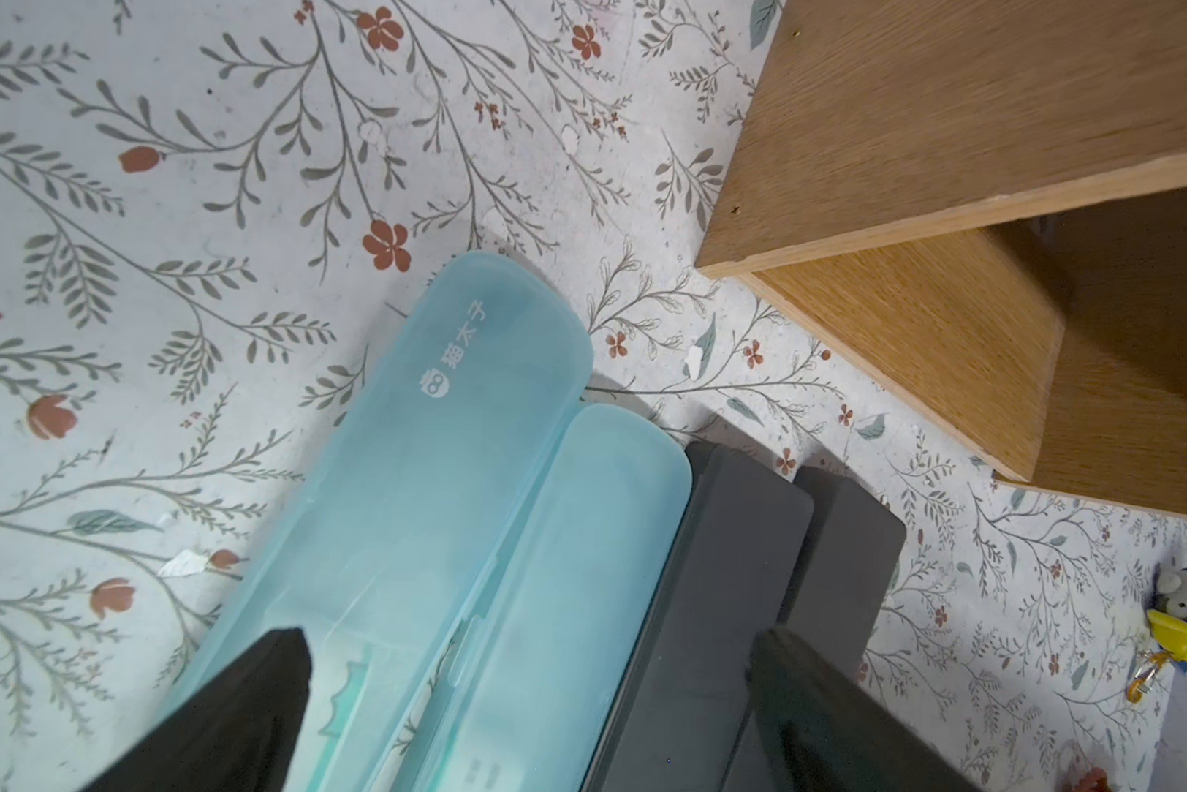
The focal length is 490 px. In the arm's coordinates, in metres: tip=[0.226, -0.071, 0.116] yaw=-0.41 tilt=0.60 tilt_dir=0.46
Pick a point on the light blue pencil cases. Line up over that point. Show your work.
Light blue pencil cases: pixel (452, 519)
Spot straight below the gripper: (434, 507)
Offset right in the image ≈ 0.006 m
Offset up in the image ≈ -0.005 m
Image right, in the arm's axes = (cos(yaw), sin(yaw)) = (cos(-0.41), sin(-0.41)) = (0.917, -0.399)
Image up, in the arm's axes = (-sin(yaw), cos(yaw)) = (0.399, 0.917)
Move = offset right × image right + offset up × image up = 0.006 × (0.917, -0.399) + (-0.005) × (0.399, 0.917) = (0.004, -0.007) m
Goal = tip + move = (0.226, -0.071) + (0.004, -0.007) = (0.230, -0.078) m
Length of the move = √(0.004² + (-0.007)²) = 0.008 m
Lined up before the move (within 0.02 m)? 0.008 < 0.02, so yes
